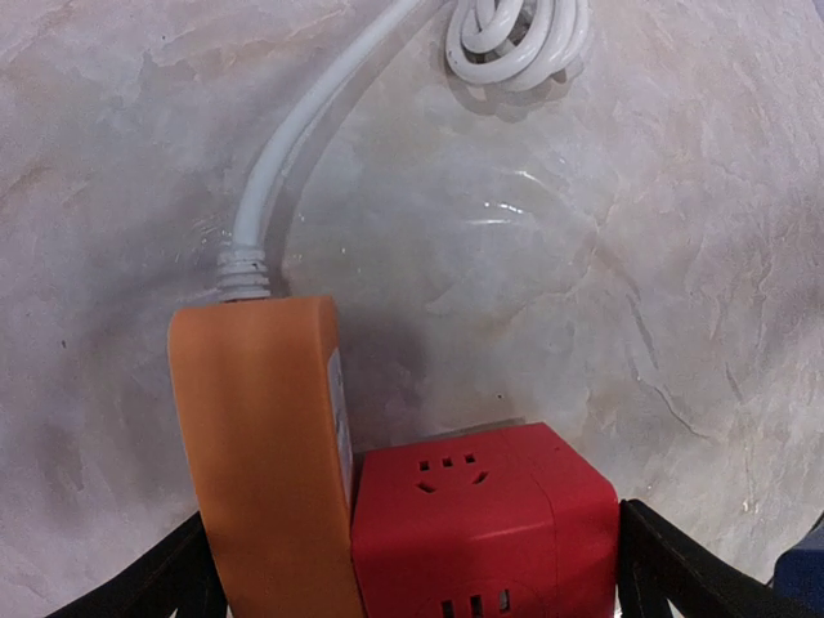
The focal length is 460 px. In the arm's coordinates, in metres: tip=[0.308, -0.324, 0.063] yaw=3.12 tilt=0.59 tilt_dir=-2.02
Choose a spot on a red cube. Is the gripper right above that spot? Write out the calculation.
Red cube: pixel (487, 524)
Going straight down, the gripper lands at: (418, 534)
Offset right in the image ~ 0.011 m
Offset up in the image ~ 0.006 m
Image right, in the arm's axes = (cos(yaw), sin(yaw)) = (cos(3.12), sin(3.12)) = (-1.000, 0.022)
Image up, in the arm's axes = (-sin(yaw), cos(yaw)) = (-0.022, -1.000)
Move = offset right * image right + offset up * image up = 0.011 * (-1.000, 0.022) + 0.006 * (-0.022, -1.000) = (-0.011, -0.006) m
Goal = tip + move = (0.308, -0.324) + (-0.011, -0.006) = (0.297, -0.330) m
Length of the move = sqrt((-0.011)**2 + (-0.006)**2) = 0.013 m
Lined up (within 0.02 m)? 0.013 < 0.02, so yes
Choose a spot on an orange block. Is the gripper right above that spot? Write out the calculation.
Orange block: pixel (255, 363)
Going straight down, the gripper lands at: (418, 534)
Offset right in the image ~ -0.034 m
Offset up in the image ~ 0.040 m
Image right, in the arm's axes = (cos(yaw), sin(yaw)) = (cos(3.12), sin(3.12)) = (-1.000, 0.022)
Image up, in the arm's axes = (-sin(yaw), cos(yaw)) = (-0.022, -1.000)
Move = offset right * image right + offset up * image up = -0.034 * (-1.000, 0.022) + 0.040 * (-0.022, -1.000) = (0.033, -0.041) m
Goal = tip + move = (0.308, -0.324) + (0.033, -0.041) = (0.341, -0.365) m
Length of the move = sqrt(0.033**2 + (-0.041)**2) = 0.053 m
Lined up (within 0.02 m)? 0.053 >= 0.02, so no
